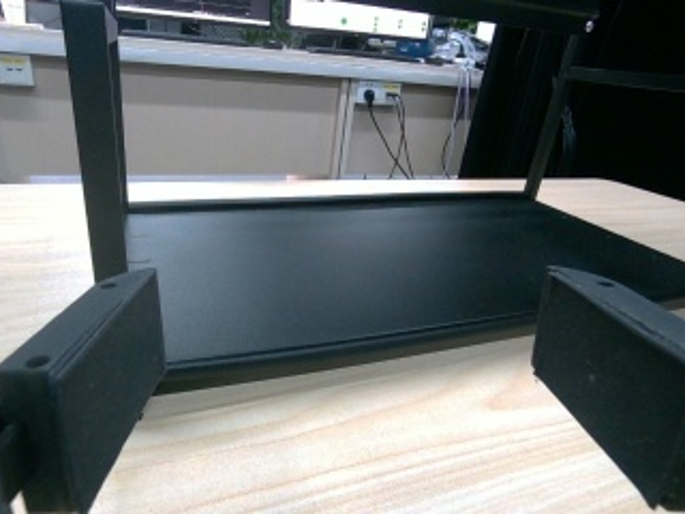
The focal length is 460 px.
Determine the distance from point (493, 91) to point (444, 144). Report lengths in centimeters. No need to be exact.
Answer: 33 centimeters
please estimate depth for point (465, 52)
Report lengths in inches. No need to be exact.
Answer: 69 inches
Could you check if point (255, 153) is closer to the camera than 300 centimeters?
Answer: yep
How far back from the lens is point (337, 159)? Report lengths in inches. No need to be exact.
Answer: 60 inches
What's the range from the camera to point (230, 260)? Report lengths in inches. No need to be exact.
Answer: 9 inches
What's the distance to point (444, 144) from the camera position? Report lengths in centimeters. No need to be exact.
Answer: 169 centimeters
